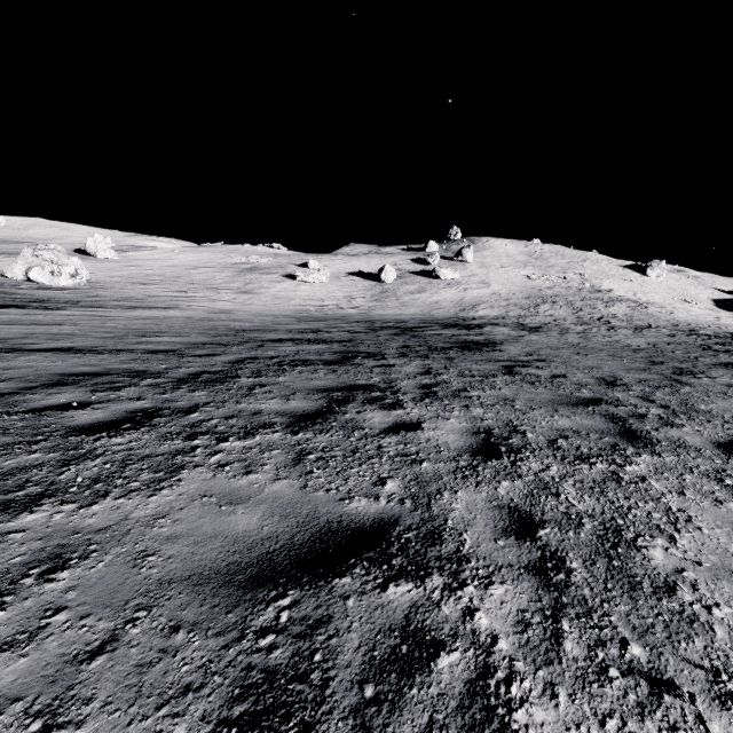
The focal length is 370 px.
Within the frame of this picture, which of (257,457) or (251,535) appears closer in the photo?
(251,535)

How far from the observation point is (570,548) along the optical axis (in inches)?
96.3

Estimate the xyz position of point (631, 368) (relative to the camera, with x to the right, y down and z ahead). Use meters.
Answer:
(7.57, 0.05, 10.46)

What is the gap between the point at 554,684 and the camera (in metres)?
1.57

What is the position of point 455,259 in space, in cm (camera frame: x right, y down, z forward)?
(1337, -1613, 5519)

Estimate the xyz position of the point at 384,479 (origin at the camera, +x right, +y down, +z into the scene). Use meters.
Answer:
(0.15, 0.98, 3.20)

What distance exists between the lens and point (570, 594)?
2051mm

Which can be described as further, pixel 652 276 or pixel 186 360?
pixel 652 276

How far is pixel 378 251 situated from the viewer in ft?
248

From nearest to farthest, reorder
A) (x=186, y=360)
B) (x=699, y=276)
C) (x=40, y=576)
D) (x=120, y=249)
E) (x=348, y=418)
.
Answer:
(x=40, y=576), (x=348, y=418), (x=186, y=360), (x=120, y=249), (x=699, y=276)

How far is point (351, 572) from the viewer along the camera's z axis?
6.87 ft

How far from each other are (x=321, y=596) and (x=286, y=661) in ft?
1.21

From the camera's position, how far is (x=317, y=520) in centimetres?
255

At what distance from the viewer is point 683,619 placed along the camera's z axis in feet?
6.40

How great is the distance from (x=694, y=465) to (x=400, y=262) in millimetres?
51616

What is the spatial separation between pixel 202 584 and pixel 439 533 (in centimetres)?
148

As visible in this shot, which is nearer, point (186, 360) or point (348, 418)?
point (348, 418)

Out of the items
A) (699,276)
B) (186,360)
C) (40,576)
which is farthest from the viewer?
(699,276)

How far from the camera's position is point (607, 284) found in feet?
172

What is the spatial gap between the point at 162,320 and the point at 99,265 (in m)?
28.0

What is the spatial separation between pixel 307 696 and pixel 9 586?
1618 mm

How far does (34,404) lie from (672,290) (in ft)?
244

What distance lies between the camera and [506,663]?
5.38 ft
